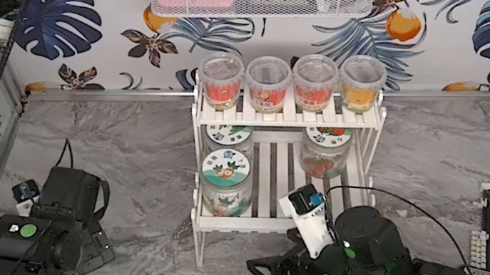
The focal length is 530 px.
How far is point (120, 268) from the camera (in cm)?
96.7
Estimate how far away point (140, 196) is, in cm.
106.4
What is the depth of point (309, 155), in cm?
89.8
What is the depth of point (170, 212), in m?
1.05
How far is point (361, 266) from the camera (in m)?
0.63
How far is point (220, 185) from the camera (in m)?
0.83
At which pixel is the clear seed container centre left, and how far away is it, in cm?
(268, 78), 79.2 cm
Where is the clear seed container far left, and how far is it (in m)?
(220, 74), 0.796 m
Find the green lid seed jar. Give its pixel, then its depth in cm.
(218, 136), 88.0 cm
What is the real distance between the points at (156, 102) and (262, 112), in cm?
47.7
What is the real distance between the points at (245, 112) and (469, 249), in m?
0.51
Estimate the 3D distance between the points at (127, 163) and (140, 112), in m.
0.15
